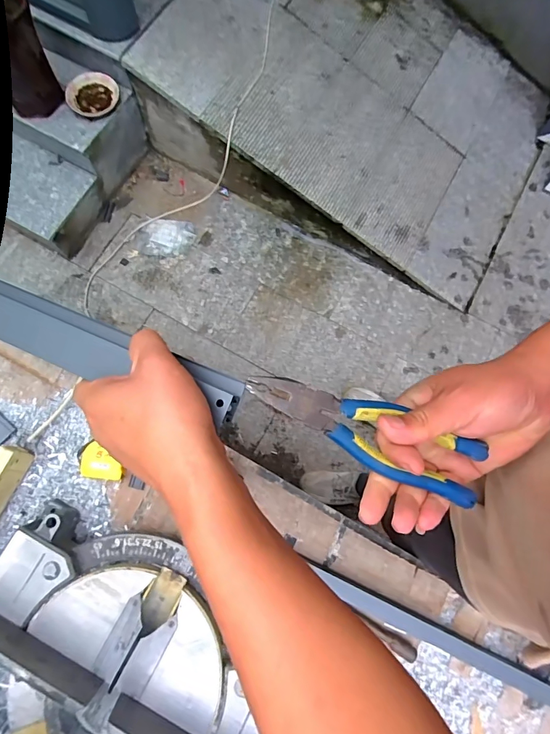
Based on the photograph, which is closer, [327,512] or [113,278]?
[327,512]

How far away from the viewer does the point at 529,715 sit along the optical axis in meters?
0.63

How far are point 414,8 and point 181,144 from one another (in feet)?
3.93

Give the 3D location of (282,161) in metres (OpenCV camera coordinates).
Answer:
(0.027, -0.730, 1.429)

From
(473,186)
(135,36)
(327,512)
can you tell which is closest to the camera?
(327,512)

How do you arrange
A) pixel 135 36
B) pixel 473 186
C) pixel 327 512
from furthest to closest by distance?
1. pixel 473 186
2. pixel 135 36
3. pixel 327 512

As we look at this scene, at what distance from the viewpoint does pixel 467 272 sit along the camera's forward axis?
156.9 centimetres

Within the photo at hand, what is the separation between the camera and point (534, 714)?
0.63m

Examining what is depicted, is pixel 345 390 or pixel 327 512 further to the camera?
pixel 345 390

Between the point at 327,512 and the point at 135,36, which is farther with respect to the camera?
the point at 135,36

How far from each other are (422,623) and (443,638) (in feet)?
0.12

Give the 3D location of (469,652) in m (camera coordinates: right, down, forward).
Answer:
(0.297, 0.436, 0.614)

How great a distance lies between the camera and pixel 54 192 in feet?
4.91

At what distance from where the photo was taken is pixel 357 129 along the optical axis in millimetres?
1540

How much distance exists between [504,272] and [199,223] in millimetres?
1234

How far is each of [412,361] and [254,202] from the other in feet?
2.95

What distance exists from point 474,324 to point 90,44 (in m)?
1.71

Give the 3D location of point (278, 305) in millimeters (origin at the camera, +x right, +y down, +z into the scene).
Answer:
(13, -234, 1534)

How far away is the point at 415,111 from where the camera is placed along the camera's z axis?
1.63m

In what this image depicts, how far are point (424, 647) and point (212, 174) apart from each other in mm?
1667

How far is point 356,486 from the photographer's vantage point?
50.32 inches

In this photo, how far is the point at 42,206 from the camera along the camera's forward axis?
58.08 inches

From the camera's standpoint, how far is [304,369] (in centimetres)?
146.2
